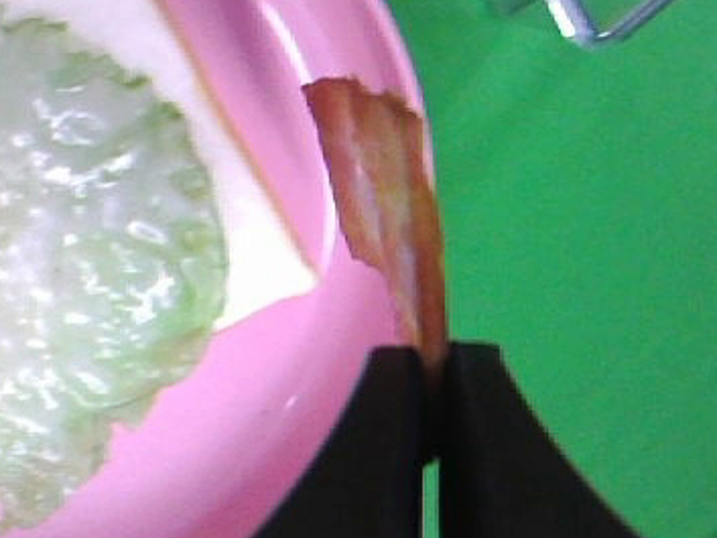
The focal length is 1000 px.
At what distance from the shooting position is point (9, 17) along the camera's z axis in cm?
21.5

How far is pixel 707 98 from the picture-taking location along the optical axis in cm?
34.0

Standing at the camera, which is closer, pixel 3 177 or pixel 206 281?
pixel 3 177

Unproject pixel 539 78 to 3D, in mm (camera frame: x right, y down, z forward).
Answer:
(57, -60, 308)

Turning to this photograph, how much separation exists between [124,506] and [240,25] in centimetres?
12.5

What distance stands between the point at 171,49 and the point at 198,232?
0.142 ft

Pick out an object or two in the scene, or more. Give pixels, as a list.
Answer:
- bacon strip [384, 189]

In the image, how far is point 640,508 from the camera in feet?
1.194

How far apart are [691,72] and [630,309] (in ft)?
0.278

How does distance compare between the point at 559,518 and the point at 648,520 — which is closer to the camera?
the point at 559,518

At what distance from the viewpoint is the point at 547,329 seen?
329 mm

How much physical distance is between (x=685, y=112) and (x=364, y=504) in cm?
28.6

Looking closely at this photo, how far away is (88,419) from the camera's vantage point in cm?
24.3

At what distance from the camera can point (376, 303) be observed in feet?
0.896

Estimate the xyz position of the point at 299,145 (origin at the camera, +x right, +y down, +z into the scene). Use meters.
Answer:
(-0.016, -0.033, 0.265)

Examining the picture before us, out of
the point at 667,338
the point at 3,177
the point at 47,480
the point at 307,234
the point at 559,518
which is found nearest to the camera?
the point at 559,518

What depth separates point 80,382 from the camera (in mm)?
239

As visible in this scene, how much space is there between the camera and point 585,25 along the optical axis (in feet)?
0.843
